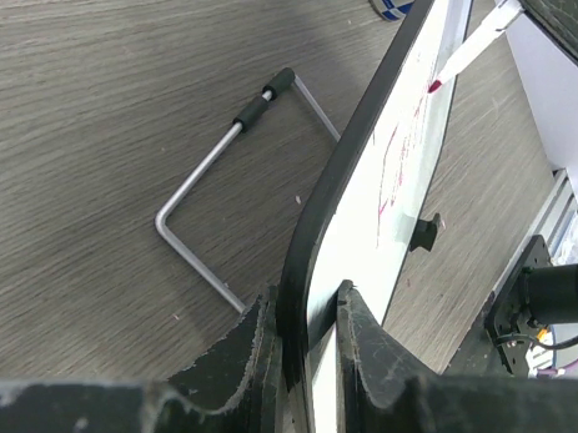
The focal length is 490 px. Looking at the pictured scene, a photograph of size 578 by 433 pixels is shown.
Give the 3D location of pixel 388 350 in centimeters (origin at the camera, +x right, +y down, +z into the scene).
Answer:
(1.9, 2.6, 9.2)

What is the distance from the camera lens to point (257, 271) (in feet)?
0.93

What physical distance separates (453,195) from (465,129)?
0.298ft

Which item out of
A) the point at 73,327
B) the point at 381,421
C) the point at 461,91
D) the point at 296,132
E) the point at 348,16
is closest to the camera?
the point at 381,421

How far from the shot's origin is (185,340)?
0.793 feet

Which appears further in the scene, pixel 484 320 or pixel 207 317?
pixel 484 320

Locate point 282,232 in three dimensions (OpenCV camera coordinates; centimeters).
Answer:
(-0.3, 1.0, 30.2)

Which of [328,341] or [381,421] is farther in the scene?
[328,341]

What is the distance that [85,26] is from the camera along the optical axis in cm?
24.2

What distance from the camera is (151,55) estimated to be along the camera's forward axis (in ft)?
0.87

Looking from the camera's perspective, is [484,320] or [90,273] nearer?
[90,273]

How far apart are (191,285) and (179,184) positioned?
53 mm

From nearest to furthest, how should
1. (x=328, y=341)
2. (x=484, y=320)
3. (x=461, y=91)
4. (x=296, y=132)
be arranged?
(x=328, y=341), (x=296, y=132), (x=484, y=320), (x=461, y=91)

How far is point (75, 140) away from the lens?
226mm

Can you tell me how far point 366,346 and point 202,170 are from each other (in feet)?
0.63

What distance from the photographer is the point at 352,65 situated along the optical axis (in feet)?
1.29

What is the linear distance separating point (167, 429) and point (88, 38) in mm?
244

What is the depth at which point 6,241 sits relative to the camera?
0.652ft

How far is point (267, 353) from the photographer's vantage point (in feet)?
0.30

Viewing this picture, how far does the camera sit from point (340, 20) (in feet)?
1.29

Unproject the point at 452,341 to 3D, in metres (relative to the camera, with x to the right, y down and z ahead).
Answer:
(0.143, 0.109, 0.415)

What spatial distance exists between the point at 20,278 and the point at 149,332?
0.06 metres

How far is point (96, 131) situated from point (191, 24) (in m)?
0.09
